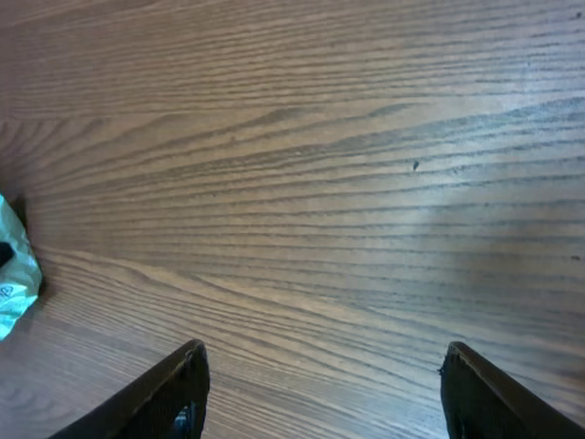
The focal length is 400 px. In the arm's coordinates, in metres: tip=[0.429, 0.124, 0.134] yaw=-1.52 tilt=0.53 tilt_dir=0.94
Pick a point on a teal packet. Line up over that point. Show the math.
Teal packet: at (0, 299)
Going straight down, the gripper lands at: (427, 256)
Error right in the picture ≈ -0.379 m
Error up in the picture ≈ -0.070 m
Picture right, in the arm's axes = (cos(yaw), sin(yaw)) = (cos(-1.52), sin(-1.52)) = (0.051, -0.999)
Picture up, in the arm's axes = (-sin(yaw), cos(yaw)) = (0.999, 0.051)
Move = error right · picture right + error up · picture up = -0.379 · (0.051, -0.999) + (-0.070) · (0.999, 0.051) = (-0.089, 0.375) m
New position = tip + move = (0.429, 0.124) + (-0.089, 0.375) = (0.340, 0.499) m
Length of the move = √((-0.089)² + 0.375²) = 0.385 m
Lined up before moving (within 0.02 m)? 0.385 ≥ 0.02, so no
